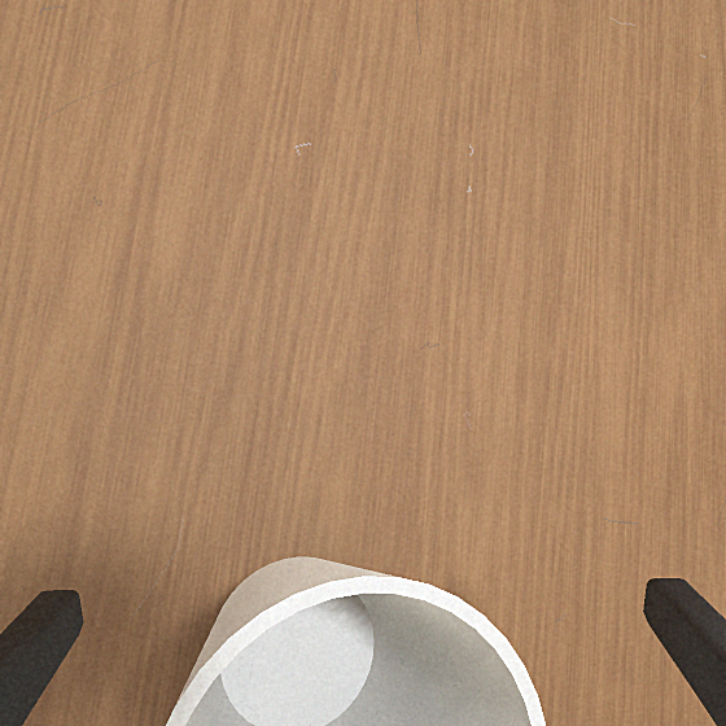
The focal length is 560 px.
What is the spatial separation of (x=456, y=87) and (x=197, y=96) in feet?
0.32

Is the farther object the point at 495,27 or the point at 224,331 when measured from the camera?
the point at 495,27

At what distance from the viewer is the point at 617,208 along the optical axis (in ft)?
0.74

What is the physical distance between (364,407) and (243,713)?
97 mm

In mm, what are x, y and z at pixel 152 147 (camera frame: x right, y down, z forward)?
(-68, -69, 181)

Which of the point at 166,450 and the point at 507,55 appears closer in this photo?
the point at 166,450

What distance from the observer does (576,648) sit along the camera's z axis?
0.645 ft

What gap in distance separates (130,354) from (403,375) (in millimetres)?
88

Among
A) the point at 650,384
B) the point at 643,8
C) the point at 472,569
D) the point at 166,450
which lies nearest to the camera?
the point at 166,450

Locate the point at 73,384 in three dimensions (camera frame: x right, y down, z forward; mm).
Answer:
(-85, 6, 165)

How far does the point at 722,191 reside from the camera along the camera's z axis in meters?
0.24

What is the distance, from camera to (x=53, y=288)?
167mm

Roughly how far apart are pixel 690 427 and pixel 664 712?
105 mm

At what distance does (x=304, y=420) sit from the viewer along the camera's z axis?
0.18 m

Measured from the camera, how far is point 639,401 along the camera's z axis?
0.713 ft

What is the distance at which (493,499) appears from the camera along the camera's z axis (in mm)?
196

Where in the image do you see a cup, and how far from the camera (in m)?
[353,656], 0.172 m

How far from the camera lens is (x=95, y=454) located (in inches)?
6.48
